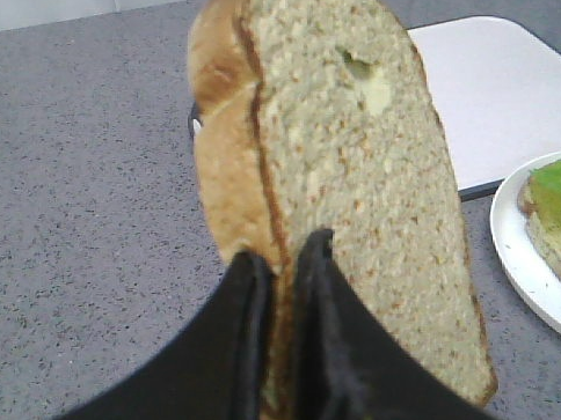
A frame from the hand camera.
Of the surface at (238, 330) and the surface at (230, 409), the lower depth value goes to the surface at (230, 409).
The estimated distance from the surface at (57, 208) to the surface at (238, 330) is 0.386 meters.
From the viewpoint of this photo, the surface at (133, 367) is 0.339 meters away.
The difference in camera distance, the surface at (57, 208) minus the surface at (401, 36), is 0.266 meters.
